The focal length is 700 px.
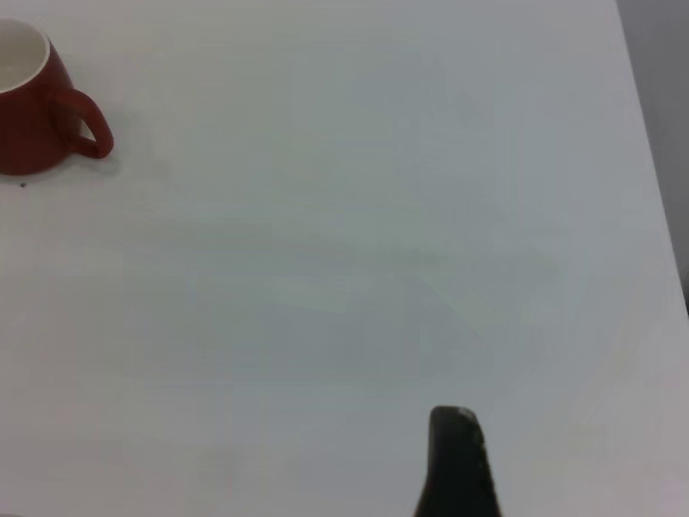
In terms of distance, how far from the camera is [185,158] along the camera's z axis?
57.4 centimetres

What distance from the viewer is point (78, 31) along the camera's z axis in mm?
631

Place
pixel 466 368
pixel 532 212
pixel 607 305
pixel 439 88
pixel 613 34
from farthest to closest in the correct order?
pixel 613 34 → pixel 439 88 → pixel 532 212 → pixel 607 305 → pixel 466 368

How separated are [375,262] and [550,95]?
24.5 centimetres

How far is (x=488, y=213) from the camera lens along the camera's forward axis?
0.575 metres

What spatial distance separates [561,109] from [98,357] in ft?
1.453

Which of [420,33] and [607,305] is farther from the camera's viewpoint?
[420,33]

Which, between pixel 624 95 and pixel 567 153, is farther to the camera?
pixel 624 95

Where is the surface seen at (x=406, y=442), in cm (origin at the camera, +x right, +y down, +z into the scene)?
(4.2, 12.4, 47.6)

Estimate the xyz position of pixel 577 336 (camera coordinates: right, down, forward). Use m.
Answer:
(0.172, 0.058, 0.527)

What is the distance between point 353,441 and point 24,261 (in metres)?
0.270

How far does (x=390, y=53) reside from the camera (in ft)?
2.144

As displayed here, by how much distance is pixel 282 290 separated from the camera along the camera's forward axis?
523 mm

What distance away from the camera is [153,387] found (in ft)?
1.569

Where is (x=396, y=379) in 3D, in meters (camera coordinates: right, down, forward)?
(0.036, 0.086, 0.497)

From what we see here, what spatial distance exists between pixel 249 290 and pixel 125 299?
8.8cm

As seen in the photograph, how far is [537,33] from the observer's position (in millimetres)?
684

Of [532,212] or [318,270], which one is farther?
[532,212]

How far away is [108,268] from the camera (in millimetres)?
519

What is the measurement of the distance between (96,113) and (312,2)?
0.262 metres

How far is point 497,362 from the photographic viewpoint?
511 millimetres

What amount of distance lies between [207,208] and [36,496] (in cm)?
23.5

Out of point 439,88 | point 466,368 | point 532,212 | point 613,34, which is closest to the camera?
point 466,368
